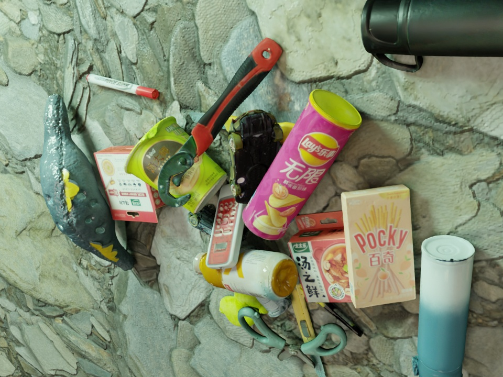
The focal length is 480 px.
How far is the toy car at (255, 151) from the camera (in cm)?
66.8
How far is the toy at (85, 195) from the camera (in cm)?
85.6
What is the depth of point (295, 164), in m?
0.598
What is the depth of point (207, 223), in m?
0.760
